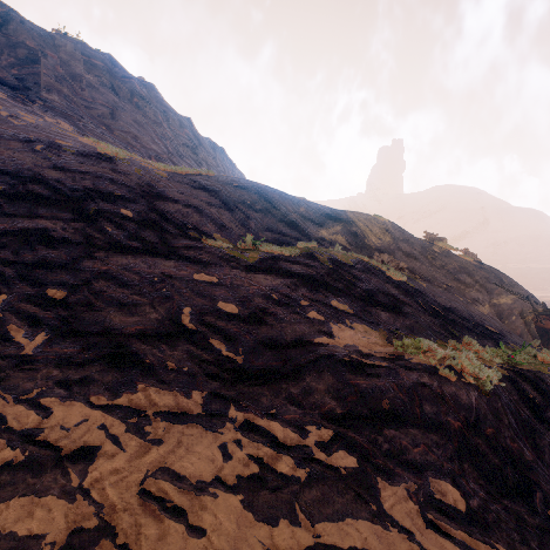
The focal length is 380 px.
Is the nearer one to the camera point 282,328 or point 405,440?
point 405,440

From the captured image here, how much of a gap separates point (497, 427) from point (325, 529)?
350cm

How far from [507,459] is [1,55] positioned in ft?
107

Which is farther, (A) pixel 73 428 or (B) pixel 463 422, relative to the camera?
(B) pixel 463 422

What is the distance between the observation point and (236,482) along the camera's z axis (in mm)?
3735

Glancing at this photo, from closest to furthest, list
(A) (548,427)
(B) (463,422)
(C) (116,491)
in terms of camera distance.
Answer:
1. (C) (116,491)
2. (B) (463,422)
3. (A) (548,427)

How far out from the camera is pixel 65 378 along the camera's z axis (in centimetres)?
509

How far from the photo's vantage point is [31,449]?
12.8 feet

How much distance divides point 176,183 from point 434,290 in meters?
9.57

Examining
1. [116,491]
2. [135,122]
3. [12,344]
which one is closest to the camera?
[116,491]

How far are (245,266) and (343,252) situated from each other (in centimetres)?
375

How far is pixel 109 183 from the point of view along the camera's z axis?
38.0 ft

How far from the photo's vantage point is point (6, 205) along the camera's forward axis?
9.41 metres

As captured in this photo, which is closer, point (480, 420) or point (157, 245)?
point (480, 420)

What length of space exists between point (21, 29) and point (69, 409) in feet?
104

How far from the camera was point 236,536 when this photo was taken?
3.19 m

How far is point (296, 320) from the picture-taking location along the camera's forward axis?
7.21 metres

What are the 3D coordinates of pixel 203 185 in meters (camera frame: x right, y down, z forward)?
(-2.44, -3.05, 13.73)

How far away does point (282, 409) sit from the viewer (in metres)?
5.03

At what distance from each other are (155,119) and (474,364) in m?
32.2

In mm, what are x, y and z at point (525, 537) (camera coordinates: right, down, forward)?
(3014, 3151, 4031)

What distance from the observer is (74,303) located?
6785 millimetres

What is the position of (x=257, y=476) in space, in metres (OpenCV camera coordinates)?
(-0.18, 2.17, 3.86)
